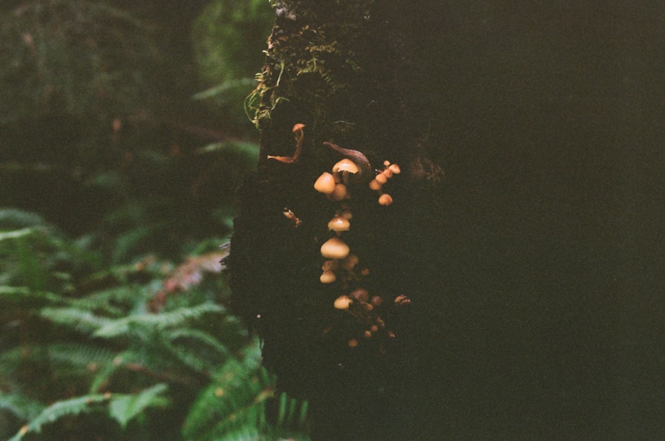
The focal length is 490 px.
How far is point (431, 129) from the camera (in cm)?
46.4
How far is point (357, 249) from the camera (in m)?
0.470
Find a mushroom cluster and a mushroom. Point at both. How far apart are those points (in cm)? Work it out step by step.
Mushroom cluster: pixel (340, 250), depth ≈ 43.6 cm
Mushroom: pixel (297, 146), depth ≈ 45.5 cm
Gap across the image ≈ 10.3 cm
Depth gap = 45.5 - 43.6 = 1.9 cm
Total distance = sqrt(gap across the image^2 + depth gap^2) = sqrt(10.3^2 + 1.9^2) = 10.5 cm
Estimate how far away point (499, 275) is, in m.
0.473
